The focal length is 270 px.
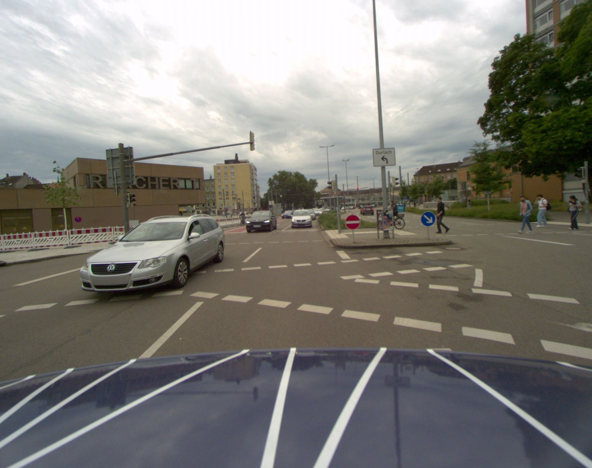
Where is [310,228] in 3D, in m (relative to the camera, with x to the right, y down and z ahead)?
(1.19, -0.48, 22.36)

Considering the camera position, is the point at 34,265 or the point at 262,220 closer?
the point at 34,265

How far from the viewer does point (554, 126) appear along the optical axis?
19093mm

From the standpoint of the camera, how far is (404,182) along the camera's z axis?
56518 mm

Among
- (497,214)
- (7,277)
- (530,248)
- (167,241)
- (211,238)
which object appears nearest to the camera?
(167,241)

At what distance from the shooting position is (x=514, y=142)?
1049 inches

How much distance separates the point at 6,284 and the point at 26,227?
21.0 m

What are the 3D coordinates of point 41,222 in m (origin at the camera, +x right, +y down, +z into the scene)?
(-21.88, -0.99, 22.73)

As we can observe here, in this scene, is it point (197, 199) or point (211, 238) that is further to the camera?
point (197, 199)

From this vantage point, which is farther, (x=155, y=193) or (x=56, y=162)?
(x=155, y=193)

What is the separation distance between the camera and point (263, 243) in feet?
44.2

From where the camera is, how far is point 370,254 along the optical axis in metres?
9.32

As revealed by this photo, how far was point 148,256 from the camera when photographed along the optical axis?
5281 millimetres

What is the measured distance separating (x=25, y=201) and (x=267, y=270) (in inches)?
1037

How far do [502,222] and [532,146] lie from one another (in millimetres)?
6674

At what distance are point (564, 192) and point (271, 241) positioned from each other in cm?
4122

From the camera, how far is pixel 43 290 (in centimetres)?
638

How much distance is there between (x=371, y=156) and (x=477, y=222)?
646 inches

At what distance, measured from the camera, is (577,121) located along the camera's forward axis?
18.3 m

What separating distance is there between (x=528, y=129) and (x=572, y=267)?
2152 cm

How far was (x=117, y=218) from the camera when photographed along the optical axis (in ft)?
88.2

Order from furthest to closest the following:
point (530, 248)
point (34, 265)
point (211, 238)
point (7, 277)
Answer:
point (34, 265)
point (530, 248)
point (7, 277)
point (211, 238)

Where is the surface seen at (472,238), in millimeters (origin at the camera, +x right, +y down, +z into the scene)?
(8111, 189, 12414)
